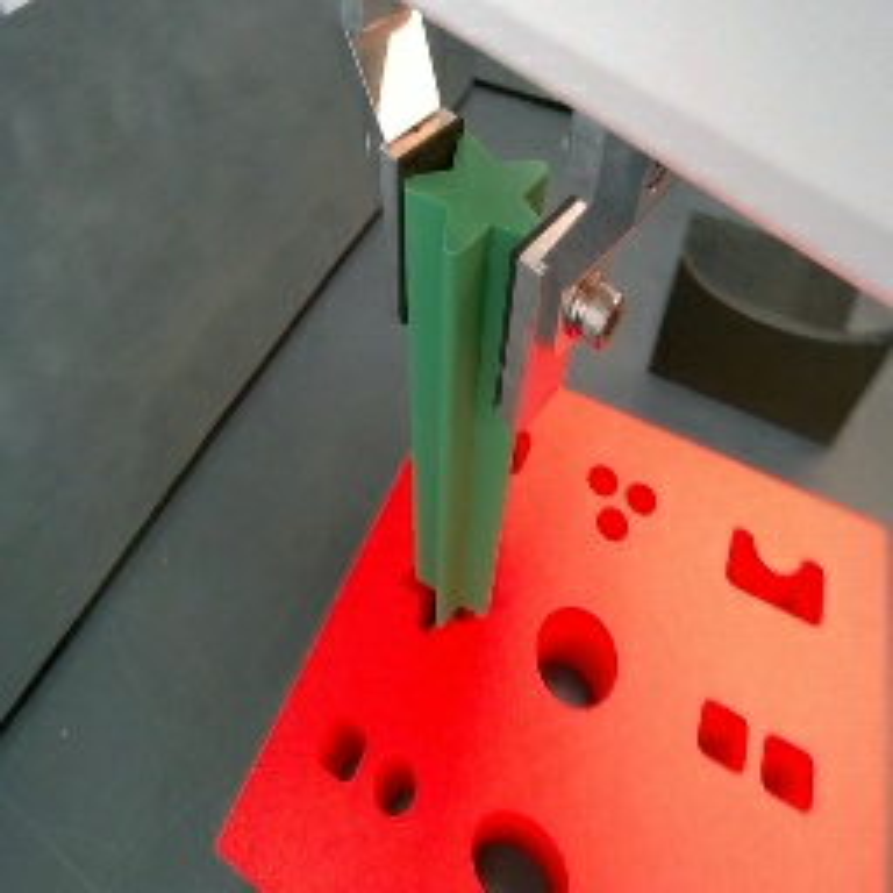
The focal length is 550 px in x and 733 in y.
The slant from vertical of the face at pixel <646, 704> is 89 deg.
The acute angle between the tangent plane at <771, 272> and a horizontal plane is 51 deg.
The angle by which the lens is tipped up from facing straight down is 38 deg.
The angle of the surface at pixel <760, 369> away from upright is 0 deg.
